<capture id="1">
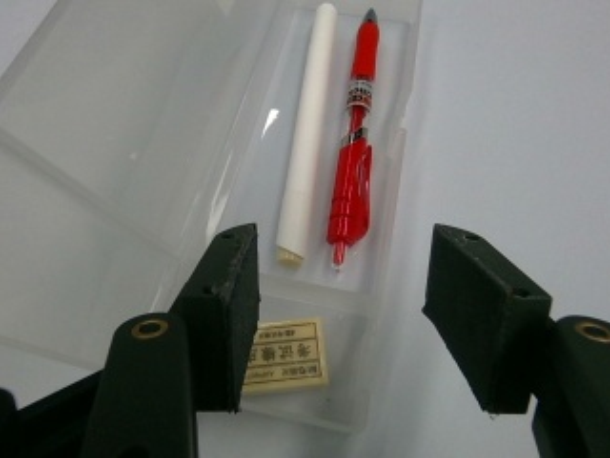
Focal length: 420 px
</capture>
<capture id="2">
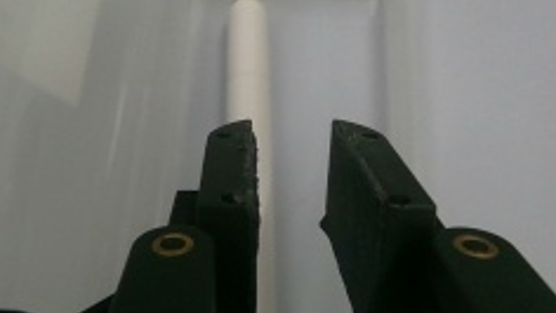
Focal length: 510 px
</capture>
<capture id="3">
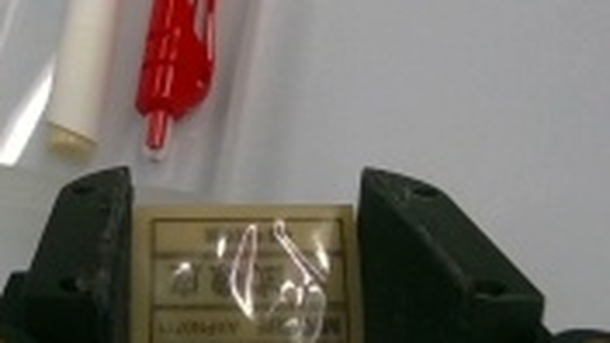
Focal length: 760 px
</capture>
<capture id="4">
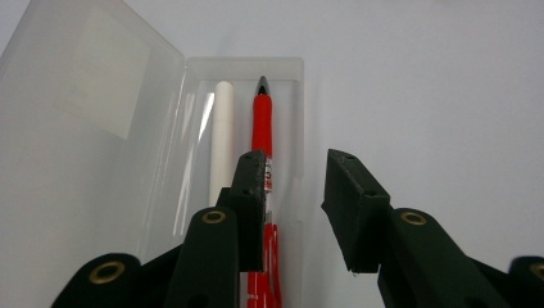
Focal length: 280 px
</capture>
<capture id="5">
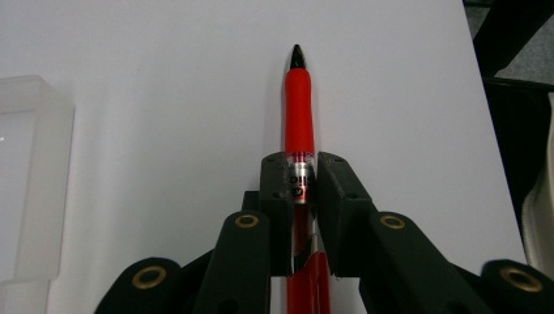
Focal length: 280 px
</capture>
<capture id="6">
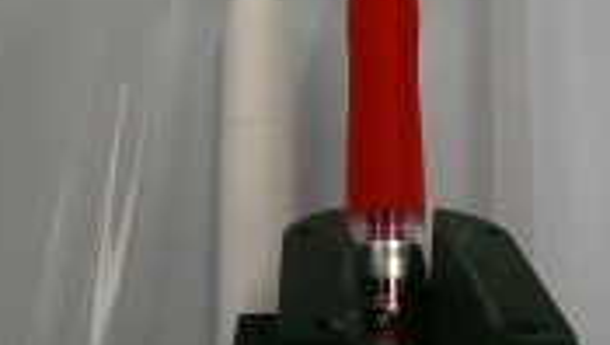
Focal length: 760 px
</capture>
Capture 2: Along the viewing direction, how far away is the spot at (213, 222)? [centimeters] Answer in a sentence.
Relative to the camera, the spot at (213, 222) sits at a depth of 7.8 cm.
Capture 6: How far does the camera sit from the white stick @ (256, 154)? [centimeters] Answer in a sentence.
The z-distance from the camera to the white stick @ (256, 154) is 13.5 cm.
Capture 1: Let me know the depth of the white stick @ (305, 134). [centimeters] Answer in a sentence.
From the lens, the white stick @ (305, 134) is about 18.4 cm away.
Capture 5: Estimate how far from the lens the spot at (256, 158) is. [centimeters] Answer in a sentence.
The distance from the camera to the spot at (256, 158) is 11.8 cm.
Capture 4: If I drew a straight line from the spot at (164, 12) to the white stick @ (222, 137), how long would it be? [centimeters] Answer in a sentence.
The distance separating the spot at (164, 12) and the white stick @ (222, 137) is roughly 12.7 cm.
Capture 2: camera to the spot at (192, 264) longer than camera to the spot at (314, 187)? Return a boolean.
false
